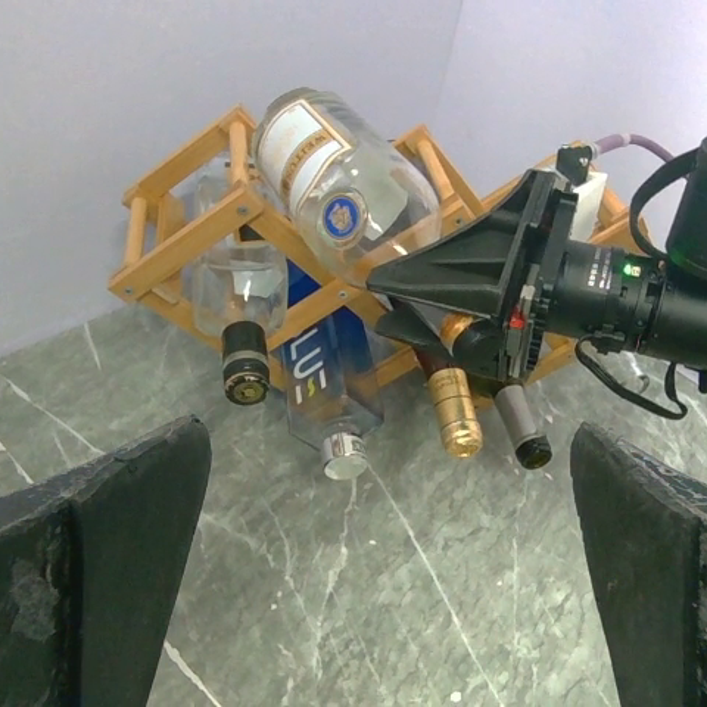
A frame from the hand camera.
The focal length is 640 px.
To line up with the gripper, the bottle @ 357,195 should be shifted sideways, as seen in the image, to the right.
From the orange-tan wine rack @ 234,212, the jaws are off to the right as seen in the photo.
